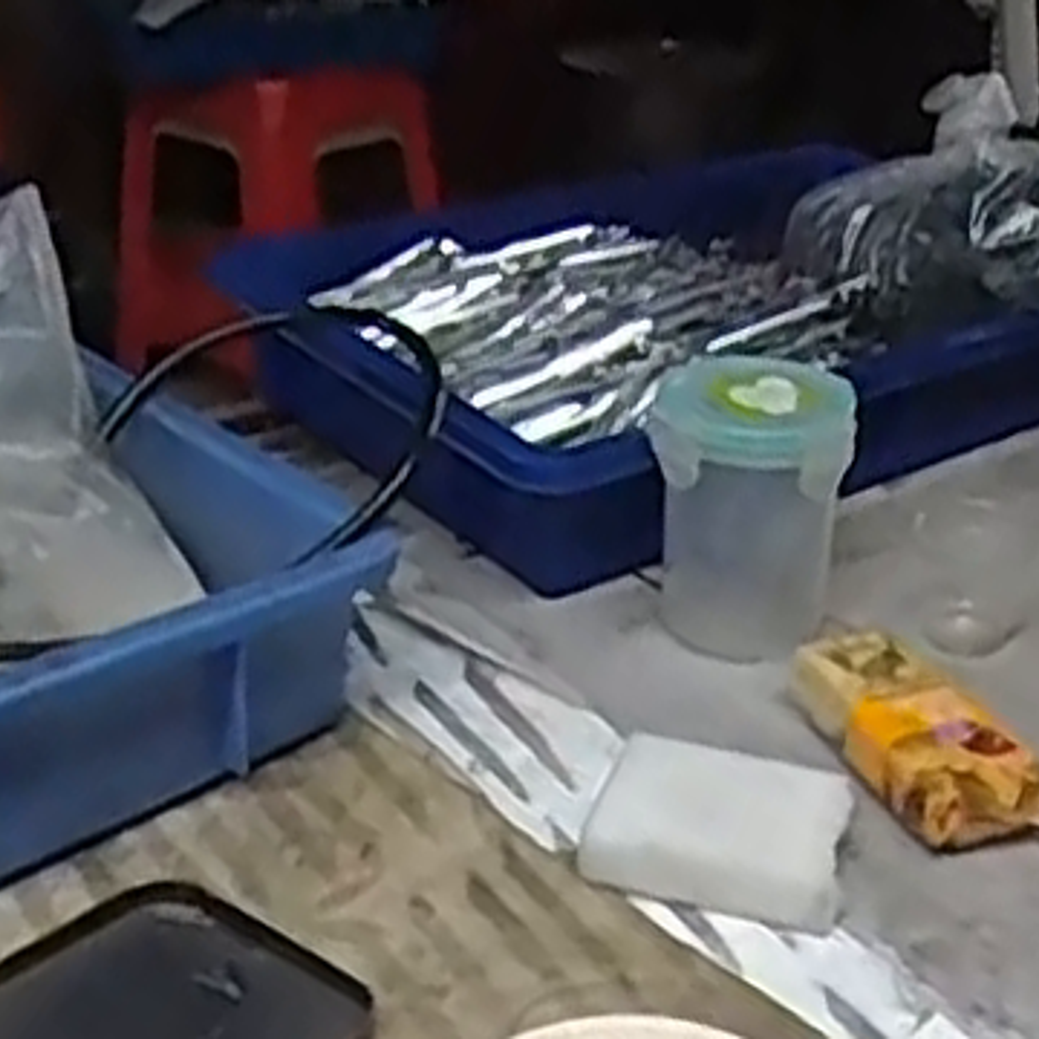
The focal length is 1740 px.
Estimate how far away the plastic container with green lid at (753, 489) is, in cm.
70.1
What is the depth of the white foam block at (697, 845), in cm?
58.0
